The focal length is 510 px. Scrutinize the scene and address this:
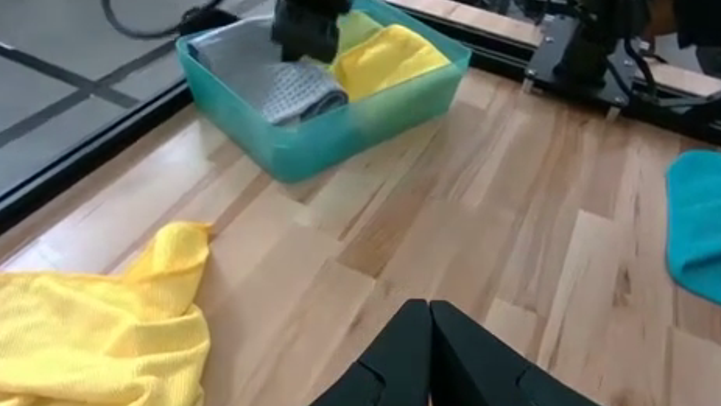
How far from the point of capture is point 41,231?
412mm

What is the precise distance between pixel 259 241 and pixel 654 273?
34.0cm

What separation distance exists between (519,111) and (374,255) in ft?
0.966

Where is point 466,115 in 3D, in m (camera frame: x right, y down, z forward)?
(0.122, -0.099, 0.579)

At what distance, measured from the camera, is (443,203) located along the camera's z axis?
1.538ft

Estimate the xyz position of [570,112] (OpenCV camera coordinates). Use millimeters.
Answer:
(254, -108, 601)

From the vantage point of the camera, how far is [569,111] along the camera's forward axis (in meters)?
0.604

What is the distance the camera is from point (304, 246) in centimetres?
41.8

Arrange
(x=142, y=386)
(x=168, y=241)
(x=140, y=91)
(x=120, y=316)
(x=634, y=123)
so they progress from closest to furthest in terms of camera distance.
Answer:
(x=142, y=386) → (x=120, y=316) → (x=168, y=241) → (x=634, y=123) → (x=140, y=91)

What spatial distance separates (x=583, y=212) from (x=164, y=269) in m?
0.371

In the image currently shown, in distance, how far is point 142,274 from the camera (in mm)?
363

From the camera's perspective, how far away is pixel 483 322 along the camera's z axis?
14.69 inches

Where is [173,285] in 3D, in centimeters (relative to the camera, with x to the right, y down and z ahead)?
(-12.8, 5.7, 35.1)

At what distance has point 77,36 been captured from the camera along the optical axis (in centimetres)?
250.5

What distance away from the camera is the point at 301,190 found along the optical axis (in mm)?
468

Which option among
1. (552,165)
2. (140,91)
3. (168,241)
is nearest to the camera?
(168,241)

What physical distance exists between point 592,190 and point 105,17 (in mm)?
2798

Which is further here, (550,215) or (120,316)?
(550,215)

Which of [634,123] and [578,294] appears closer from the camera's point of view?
[578,294]

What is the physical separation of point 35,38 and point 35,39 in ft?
0.057

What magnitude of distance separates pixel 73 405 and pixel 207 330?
0.281 ft

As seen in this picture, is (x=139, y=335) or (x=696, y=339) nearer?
(x=139, y=335)

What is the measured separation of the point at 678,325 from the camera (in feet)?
1.247
